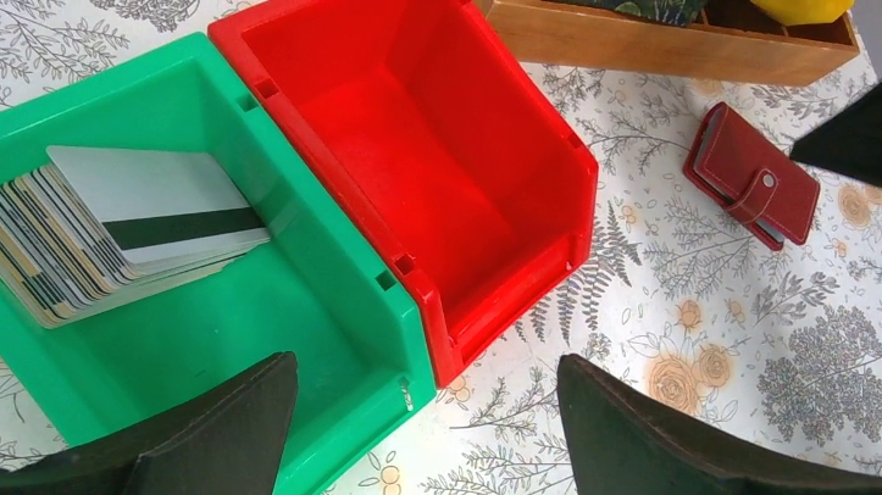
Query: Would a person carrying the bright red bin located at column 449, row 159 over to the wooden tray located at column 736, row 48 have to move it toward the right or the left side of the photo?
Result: Right.
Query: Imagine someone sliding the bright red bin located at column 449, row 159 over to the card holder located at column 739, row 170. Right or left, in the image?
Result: Right.
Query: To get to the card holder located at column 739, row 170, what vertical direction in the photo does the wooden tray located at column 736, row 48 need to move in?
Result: Down.
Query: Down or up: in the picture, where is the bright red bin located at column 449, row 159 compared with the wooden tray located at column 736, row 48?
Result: Down.
